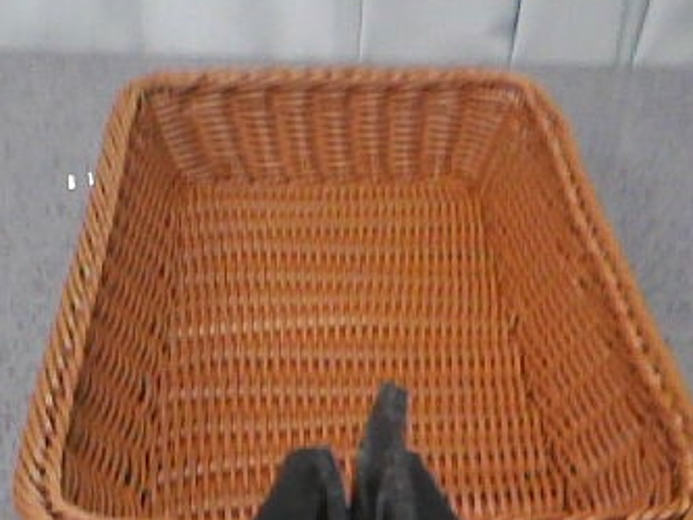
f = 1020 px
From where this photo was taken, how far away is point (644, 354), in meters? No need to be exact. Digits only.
0.40
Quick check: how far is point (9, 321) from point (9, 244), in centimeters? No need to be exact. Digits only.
7
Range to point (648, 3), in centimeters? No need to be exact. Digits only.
75
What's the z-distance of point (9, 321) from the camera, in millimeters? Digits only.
507
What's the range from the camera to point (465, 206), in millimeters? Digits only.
585
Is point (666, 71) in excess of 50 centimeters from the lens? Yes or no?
yes
